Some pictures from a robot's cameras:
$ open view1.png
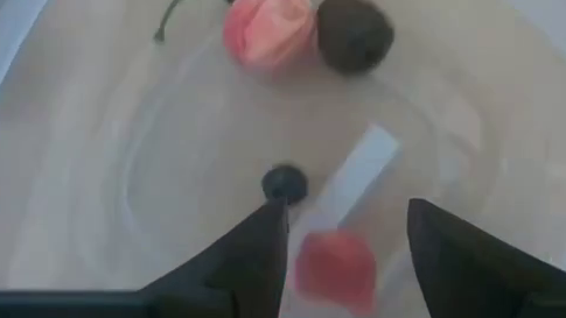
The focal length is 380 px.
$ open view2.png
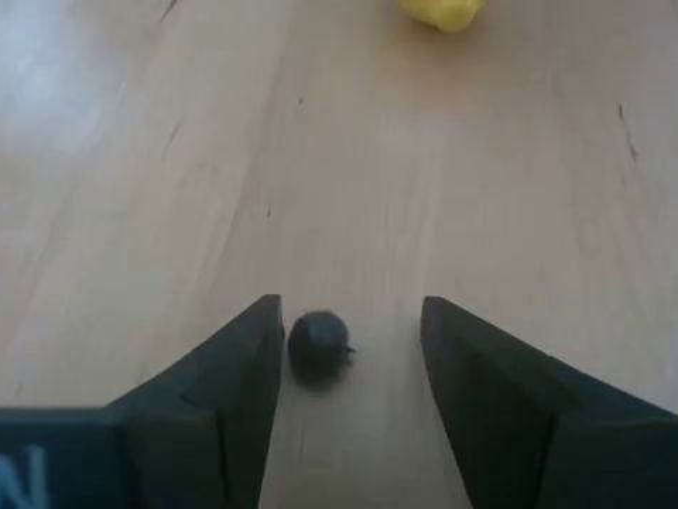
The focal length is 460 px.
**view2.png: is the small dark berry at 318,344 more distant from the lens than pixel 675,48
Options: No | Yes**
No

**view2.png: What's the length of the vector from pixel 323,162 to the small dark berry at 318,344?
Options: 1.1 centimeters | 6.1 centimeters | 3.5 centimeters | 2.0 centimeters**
6.1 centimeters

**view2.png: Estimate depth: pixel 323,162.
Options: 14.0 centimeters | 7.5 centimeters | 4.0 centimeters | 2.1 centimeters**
14.0 centimeters

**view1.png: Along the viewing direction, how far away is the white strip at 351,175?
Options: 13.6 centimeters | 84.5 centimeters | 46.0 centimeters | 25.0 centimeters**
13.6 centimeters

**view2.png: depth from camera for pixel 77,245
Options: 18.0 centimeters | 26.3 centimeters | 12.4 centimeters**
12.4 centimeters

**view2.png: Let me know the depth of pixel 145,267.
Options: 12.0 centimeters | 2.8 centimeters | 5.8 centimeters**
12.0 centimeters

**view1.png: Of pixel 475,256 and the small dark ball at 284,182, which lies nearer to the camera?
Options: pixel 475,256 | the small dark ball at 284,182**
pixel 475,256

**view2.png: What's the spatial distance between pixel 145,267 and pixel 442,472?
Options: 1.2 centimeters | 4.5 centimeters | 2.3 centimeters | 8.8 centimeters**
8.8 centimeters

